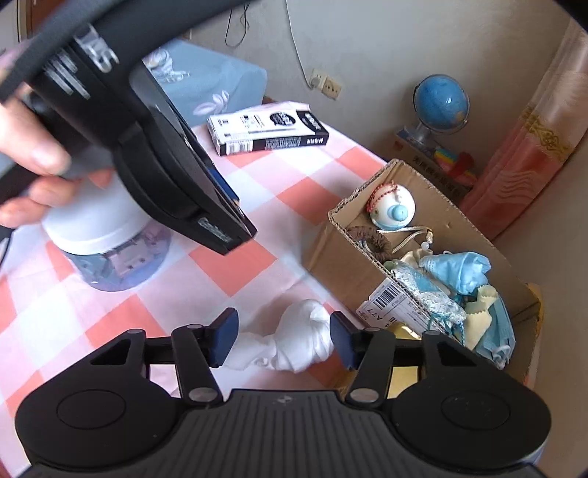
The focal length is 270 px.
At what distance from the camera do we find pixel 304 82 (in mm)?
1170

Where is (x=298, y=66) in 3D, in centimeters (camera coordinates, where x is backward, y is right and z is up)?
(-112.7, 5.7, 91.6)

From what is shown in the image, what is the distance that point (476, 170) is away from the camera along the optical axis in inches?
33.93

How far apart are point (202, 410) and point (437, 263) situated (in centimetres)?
20.8

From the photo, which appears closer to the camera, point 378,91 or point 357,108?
point 378,91

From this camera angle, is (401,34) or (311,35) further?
(311,35)

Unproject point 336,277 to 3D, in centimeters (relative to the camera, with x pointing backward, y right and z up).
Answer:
(-20.9, 3.9, -1.9)

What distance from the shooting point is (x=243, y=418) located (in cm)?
4.9

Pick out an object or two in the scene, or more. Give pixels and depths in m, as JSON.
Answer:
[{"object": "white-lidded jar", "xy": [106, 235], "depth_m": 0.144}]

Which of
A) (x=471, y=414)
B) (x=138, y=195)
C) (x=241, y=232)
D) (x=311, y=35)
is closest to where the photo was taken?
(x=471, y=414)

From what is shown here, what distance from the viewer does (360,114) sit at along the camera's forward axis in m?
1.10

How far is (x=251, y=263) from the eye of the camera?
0.23 m

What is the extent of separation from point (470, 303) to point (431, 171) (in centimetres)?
77.5

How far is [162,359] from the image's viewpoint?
0.270 ft

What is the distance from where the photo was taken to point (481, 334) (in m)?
0.18

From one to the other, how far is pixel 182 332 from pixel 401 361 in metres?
0.08

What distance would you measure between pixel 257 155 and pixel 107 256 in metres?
0.22

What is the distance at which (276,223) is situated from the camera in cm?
26.4
